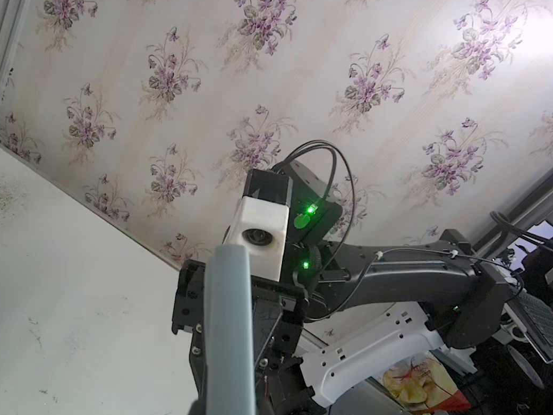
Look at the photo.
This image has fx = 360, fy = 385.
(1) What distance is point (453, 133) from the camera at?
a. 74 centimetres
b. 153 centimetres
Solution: a
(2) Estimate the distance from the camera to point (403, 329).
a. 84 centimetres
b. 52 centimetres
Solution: b
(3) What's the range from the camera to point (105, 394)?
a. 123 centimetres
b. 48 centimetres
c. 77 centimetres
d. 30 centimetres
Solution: b
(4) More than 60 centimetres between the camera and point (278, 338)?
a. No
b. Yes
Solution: a
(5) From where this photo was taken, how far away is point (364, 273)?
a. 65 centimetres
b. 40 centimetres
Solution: b
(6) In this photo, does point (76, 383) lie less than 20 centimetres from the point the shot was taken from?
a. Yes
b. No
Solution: b
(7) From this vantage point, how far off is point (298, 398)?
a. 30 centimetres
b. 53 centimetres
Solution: b
